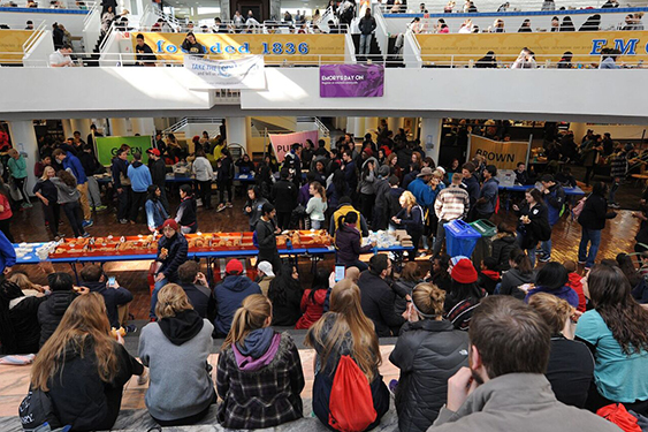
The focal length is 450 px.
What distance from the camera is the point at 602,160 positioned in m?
15.8

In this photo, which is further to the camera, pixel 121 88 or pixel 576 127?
pixel 576 127

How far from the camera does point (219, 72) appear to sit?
11.9 metres

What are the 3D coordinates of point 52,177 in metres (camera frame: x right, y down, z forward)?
(-5.59, -0.78, 8.98)

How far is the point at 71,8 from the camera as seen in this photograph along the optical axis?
17.8m

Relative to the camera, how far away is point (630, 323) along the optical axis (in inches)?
119

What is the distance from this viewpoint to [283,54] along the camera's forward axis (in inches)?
586

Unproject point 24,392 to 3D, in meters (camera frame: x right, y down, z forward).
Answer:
(-2.68, 1.57, 3.92)

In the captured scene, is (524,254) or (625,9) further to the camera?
(625,9)

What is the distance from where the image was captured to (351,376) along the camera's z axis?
2.91 meters

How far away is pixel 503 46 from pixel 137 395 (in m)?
14.8

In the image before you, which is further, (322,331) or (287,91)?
(287,91)

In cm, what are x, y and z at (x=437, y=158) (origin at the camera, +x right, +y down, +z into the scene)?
(369, -188, 1468)

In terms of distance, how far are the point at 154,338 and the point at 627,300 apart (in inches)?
127

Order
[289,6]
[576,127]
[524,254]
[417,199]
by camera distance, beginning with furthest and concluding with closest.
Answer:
[289,6], [576,127], [417,199], [524,254]

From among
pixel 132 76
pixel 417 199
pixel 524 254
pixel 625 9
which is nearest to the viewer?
pixel 524 254

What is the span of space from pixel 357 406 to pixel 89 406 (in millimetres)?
1759

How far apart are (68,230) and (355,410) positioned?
32.0 ft

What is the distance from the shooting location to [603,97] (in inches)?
451

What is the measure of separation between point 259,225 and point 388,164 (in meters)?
5.29

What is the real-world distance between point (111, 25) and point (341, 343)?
1514cm

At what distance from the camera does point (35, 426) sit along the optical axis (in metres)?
2.83

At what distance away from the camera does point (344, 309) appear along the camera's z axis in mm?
3143
